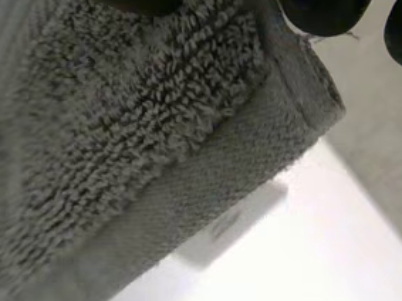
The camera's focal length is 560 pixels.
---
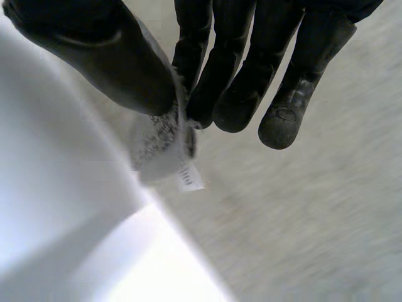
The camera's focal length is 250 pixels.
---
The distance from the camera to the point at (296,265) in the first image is 56.0 cm.
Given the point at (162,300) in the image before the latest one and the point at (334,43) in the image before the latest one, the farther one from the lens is the point at (334,43) in the image before the latest one.
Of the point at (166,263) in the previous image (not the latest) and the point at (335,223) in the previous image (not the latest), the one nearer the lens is the point at (166,263) in the previous image (not the latest).
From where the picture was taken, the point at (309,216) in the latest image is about 55.3 cm away.
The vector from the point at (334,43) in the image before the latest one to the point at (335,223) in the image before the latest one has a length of 23.0 cm.
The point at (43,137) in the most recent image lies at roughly 46.8 cm from the camera.
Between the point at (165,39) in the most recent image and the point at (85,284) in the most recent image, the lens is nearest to the point at (85,284) in the most recent image.
